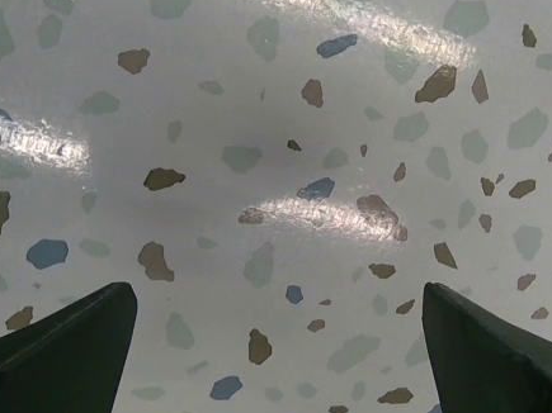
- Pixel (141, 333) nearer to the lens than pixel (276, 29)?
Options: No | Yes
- No
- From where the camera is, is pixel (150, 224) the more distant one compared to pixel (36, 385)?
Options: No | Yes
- Yes
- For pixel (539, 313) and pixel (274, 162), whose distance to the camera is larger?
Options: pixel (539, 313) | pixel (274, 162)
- pixel (539, 313)
